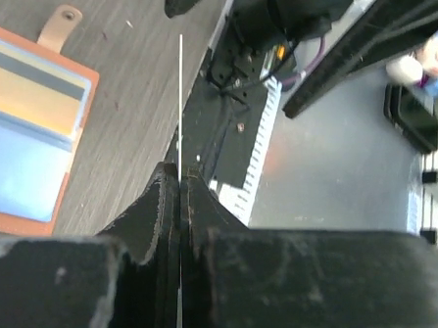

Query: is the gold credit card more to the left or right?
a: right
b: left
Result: b
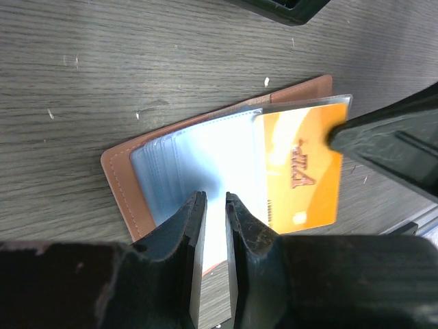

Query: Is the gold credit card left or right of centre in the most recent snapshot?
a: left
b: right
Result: b
